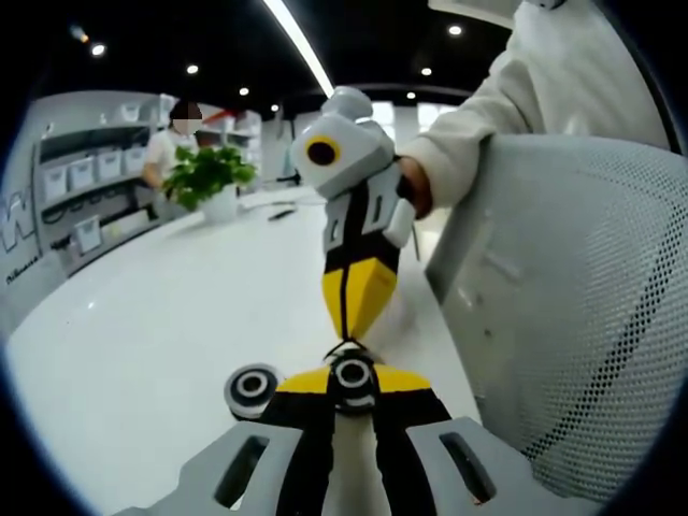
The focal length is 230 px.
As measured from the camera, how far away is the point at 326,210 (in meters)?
0.21

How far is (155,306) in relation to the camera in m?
0.23

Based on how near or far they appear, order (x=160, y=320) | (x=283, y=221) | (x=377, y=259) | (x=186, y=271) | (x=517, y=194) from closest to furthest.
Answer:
(x=377, y=259)
(x=517, y=194)
(x=160, y=320)
(x=186, y=271)
(x=283, y=221)

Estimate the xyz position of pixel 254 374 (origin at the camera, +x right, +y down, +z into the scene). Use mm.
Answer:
(-58, 68, 122)

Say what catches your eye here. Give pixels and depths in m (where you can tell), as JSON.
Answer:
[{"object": "person", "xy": [172, 144]}, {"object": "wheel", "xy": [353, 377], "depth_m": 0.125}]

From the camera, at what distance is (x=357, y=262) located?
145 mm

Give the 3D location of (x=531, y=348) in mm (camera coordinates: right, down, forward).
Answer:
(143, 66, 128)

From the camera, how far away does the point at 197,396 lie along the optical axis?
4.68 inches

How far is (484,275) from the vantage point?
212mm

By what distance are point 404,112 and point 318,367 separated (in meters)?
5.42

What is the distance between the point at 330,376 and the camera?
0.10 metres

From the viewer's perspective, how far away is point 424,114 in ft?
13.50

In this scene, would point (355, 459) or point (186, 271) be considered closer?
point (355, 459)

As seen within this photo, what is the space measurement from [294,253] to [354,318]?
26.5 centimetres

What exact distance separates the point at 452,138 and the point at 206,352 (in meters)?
0.33

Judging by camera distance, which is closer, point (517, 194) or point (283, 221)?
point (517, 194)

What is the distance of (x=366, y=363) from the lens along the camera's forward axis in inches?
5.06

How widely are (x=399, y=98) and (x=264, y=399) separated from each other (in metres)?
5.57
